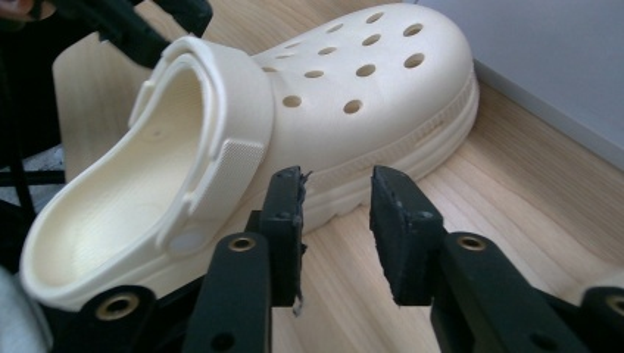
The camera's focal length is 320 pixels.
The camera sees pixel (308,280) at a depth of 17 centimeters.
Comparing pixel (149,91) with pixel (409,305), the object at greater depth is pixel (149,91).
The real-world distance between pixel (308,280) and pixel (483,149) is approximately 12 centimeters.
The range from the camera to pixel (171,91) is 16 centimeters.
